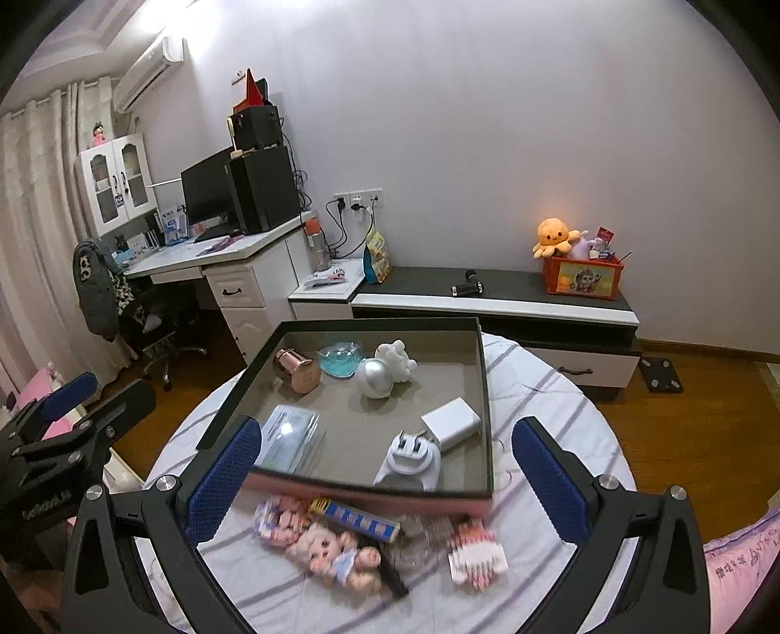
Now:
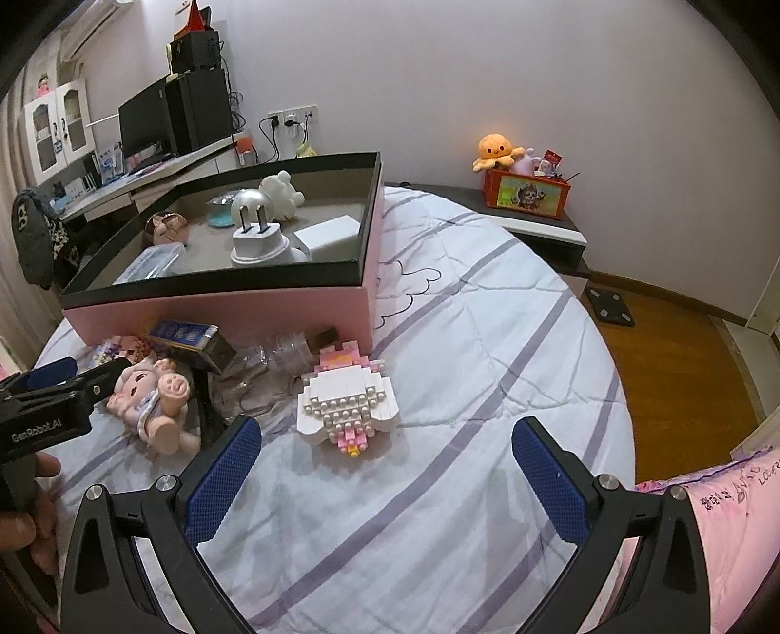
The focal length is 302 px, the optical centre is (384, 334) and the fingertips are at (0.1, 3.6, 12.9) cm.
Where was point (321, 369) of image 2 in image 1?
[461, 541]
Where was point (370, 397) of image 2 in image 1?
[493, 561]
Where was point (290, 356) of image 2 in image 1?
[440, 532]
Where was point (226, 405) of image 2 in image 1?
[393, 558]
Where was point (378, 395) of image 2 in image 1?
[497, 559]
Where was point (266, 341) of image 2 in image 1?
[414, 515]
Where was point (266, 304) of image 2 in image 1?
[421, 502]
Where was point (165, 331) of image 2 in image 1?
[346, 517]
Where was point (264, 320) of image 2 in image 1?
[419, 509]
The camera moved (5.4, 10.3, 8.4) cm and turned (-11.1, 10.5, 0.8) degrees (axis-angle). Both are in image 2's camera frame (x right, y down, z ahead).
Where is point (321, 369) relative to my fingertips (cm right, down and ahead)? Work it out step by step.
In image 1: (461, 541)
Lens distortion: too large to triangulate
Depth by eye ≈ 14.4 cm
Right of the camera = (x - centre x) * depth / focal length = (321 - 384) * 14.4 / 302 = -3.0 cm
Down from the camera = (y - centre y) * depth / focal length = (369 - 334) * 14.4 / 302 = 1.7 cm
Offset = (right, down, depth) - fingertips = (-3.0, 1.7, 14.4) - (0.1, 3.6, 12.9) = (-3.1, -1.9, 1.5) cm
Would closing now pinch that exact spot? no
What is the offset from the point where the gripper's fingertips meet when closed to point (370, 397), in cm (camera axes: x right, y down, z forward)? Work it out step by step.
In image 1: (493, 561)
Lens distortion: too large to triangulate
Depth by eye ≈ 12.1 cm
Right of the camera = (x - centre x) * depth / focal length = (370 - 384) * 12.1 / 302 = -0.6 cm
Down from the camera = (y - centre y) * depth / focal length = (397 - 334) * 12.1 / 302 = 2.5 cm
Offset = (right, down, depth) - fingertips = (-0.6, 2.5, 12.1) - (0.1, 3.6, 12.9) = (-0.7, -1.1, -0.8) cm
Would closing now pinch that exact spot? maybe
